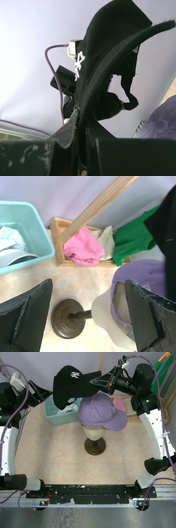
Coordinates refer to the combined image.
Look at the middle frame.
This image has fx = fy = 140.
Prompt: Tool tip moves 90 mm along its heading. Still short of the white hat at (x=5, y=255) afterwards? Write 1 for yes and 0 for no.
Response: 1

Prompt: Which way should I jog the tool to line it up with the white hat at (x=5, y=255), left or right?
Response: It's left for the white hat at (x=5, y=255).

